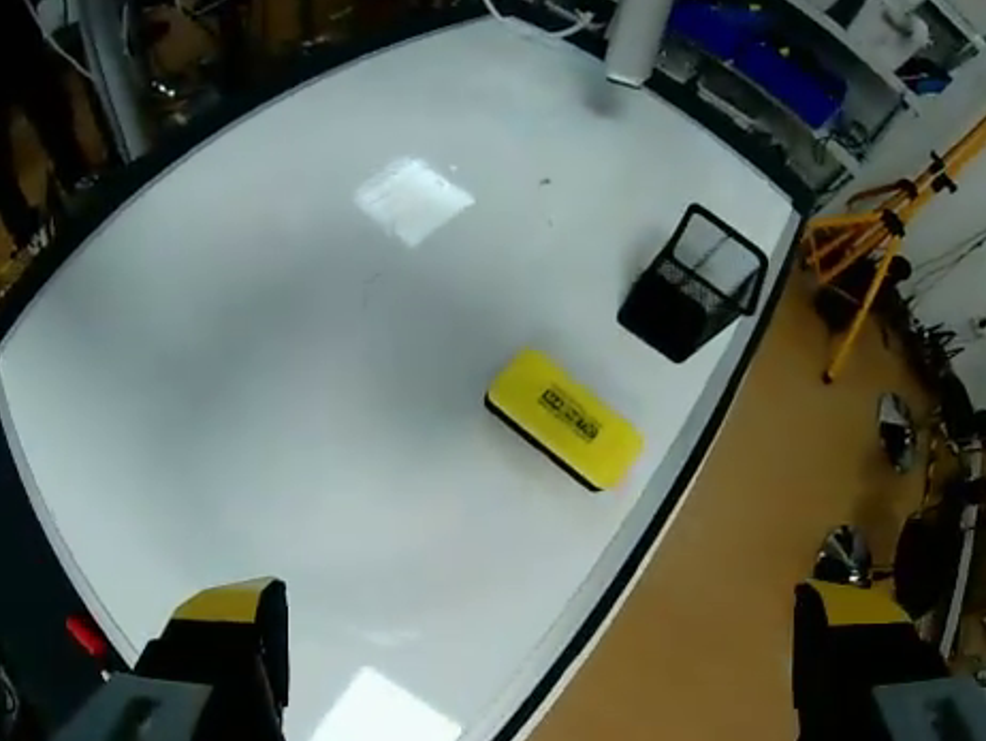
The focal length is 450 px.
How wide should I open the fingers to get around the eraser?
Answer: 53 mm
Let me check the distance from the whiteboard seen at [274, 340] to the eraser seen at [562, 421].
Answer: The distance is about 224 mm.
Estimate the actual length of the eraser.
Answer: It measures roughly 112 mm.
